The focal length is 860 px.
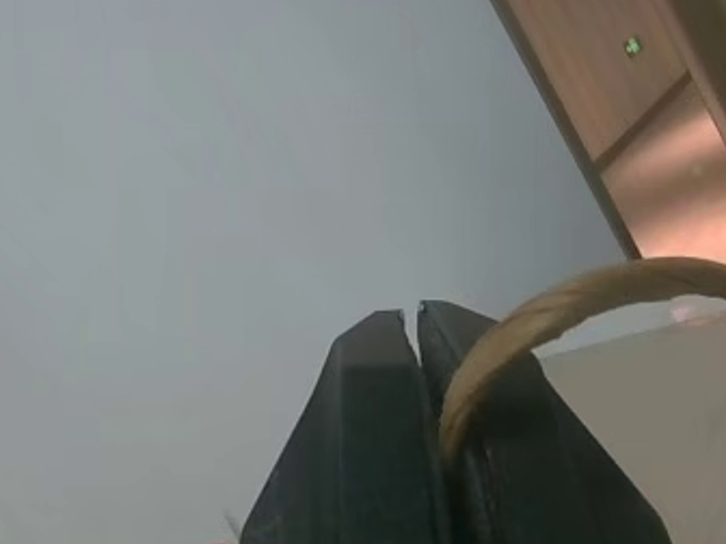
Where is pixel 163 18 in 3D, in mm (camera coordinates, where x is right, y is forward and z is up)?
(-194, 835, 247)

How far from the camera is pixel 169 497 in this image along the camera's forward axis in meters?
0.665

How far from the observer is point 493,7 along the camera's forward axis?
1229 millimetres

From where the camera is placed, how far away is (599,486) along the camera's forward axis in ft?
0.214

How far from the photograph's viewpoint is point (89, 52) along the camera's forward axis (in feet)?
2.588

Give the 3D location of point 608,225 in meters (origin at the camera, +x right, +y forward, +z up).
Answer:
(0.351, 1.243, 0.066)

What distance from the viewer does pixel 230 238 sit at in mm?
802

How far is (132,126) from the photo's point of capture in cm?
78.6

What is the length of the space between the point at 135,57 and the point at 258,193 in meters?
0.172

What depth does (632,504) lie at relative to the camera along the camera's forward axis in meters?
0.065

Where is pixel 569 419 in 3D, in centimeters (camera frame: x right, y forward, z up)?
(1.7, 6.9, -1.2)

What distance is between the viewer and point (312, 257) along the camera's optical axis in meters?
0.848

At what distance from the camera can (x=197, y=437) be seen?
0.703 meters
